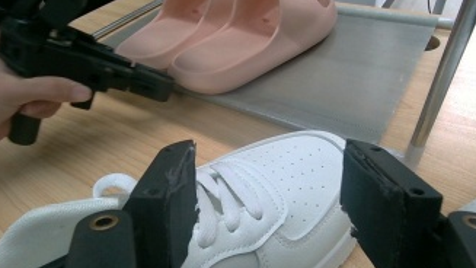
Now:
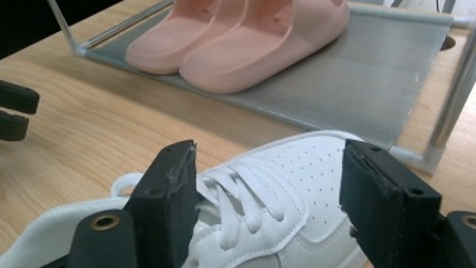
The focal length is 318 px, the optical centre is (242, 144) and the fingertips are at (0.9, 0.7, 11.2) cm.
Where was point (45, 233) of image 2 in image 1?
[28, 233]
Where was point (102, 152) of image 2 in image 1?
[91, 153]
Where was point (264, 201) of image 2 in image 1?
[243, 200]
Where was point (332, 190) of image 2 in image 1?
[312, 188]
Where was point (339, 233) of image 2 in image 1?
[318, 231]
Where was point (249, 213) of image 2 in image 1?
[228, 212]
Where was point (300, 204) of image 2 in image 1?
[279, 203]
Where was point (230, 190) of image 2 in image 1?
[211, 189]
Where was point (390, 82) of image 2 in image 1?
[375, 82]
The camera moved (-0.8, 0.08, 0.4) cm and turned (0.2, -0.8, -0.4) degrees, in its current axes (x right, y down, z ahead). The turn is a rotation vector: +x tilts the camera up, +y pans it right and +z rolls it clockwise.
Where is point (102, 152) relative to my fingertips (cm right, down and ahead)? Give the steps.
Match in image 1: (91, 153)
Lens distortion: small
Without the rotation = (91, 153) rotated by (-0.2, 0.8, 0.4) degrees = (96, 153)
Shift in x = 96 - 102 = -6 px, too small to triangulate
Estimated depth ≈ 30.9 cm
Right of the camera = (x - centre x) × depth / focal length = (102 - 242) × 30.9 / 318 = -13.6 cm
Down from the camera = (y - centre y) × depth / focal length = (152 - 144) × 30.9 / 318 = 0.8 cm
Offset = (right, down, depth) - fingertips = (-13.6, 0.8, 30.9) - (0.9, 0.7, 11.2) = (-14.5, 0.1, 19.7) cm
Between the fingers? no
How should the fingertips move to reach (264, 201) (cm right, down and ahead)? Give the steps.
Match in image 1: (243, 200)
Lens distortion: small
Without the rotation = (243, 200) rotated by (-0.2, 0.8, 0.4) degrees = (247, 201)
Shift in x = 247 - 264 = -17 px
Pixels from centre = 247 - 242 = 5 px
Depth = (focal length × move right - pixels from centre × move ahead) / shift = (318 × (-0.8) - 5 × 0.4) / (-17) = (-254.4 - 2) / (-17) = -256.4 / (-17) = 15.1 cm
Right of the camera = (x - centre x) × depth / focal length = (264 - 242) × 15.1 / 318 = 1.0 cm
Down from the camera = (y - centre y) × depth / focal length = (201 - 144) × 15.1 / 318 = 2.7 cm
Offset = (right, down, depth) - fingertips = (1.0, 2.7, 15.1) - (0.9, 0.7, 11.2) = (0.1, 2.0, 3.9) cm
Between the fingers? no
